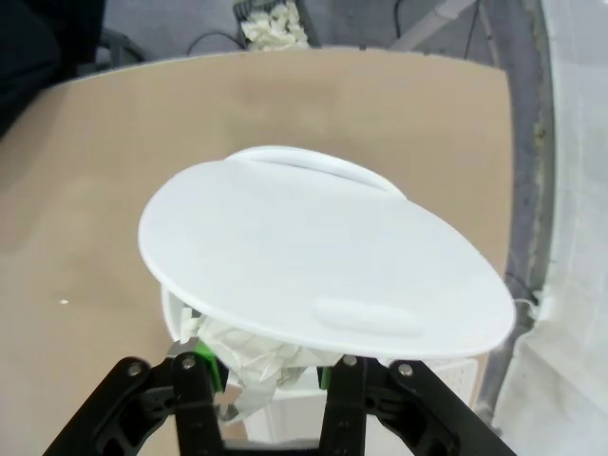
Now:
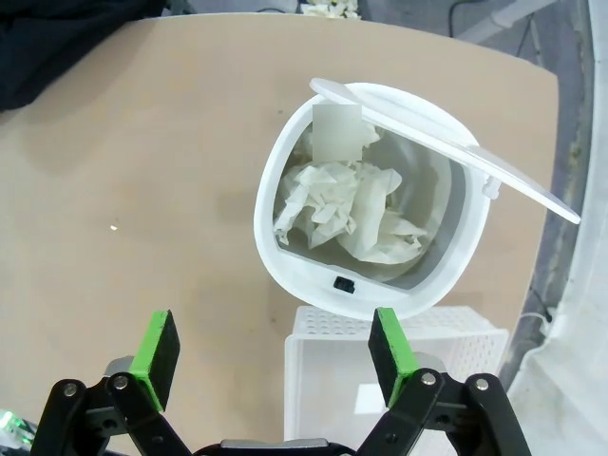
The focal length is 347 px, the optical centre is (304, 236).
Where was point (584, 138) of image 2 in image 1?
[547, 118]
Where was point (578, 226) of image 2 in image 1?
[552, 206]
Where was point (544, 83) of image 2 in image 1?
[492, 83]
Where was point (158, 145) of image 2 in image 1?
[88, 217]
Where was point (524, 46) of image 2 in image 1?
[475, 33]
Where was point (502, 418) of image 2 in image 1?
on the gripper
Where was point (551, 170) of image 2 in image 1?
[509, 177]
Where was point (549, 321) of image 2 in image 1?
[536, 305]
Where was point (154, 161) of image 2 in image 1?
[88, 233]
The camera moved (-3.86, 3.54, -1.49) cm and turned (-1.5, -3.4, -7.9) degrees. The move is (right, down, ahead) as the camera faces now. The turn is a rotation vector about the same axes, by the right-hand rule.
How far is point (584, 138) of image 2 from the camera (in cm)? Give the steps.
Match in image 1: (547, 118)
Lens distortion: too large to triangulate
Depth ≈ 111.7 cm
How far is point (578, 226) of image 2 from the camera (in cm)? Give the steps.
Match in image 1: (552, 206)
Lens distortion: too large to triangulate
Depth ≈ 116.2 cm
